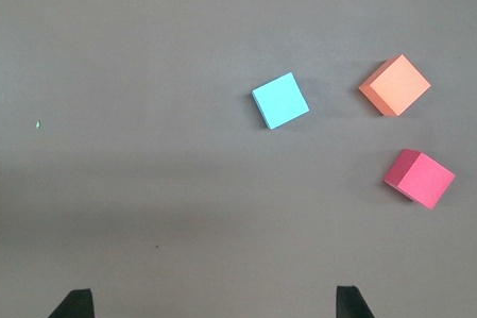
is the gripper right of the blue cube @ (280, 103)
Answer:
No
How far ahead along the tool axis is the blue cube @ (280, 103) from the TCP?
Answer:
16.3 inches from the fingertips.
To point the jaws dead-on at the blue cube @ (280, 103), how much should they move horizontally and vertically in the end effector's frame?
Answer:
Go 2.7 inches to the right and 2.7 inches up.
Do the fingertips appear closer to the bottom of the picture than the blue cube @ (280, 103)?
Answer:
Yes.
